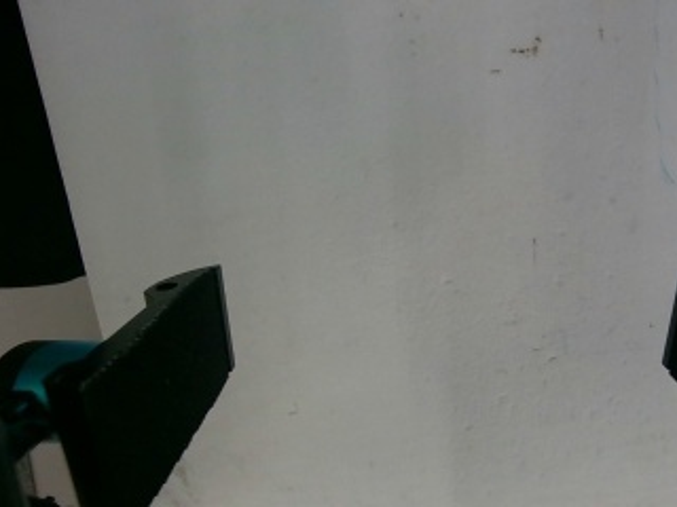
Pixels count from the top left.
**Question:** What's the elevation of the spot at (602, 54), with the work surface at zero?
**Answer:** 0mm

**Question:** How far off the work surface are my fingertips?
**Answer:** 125mm

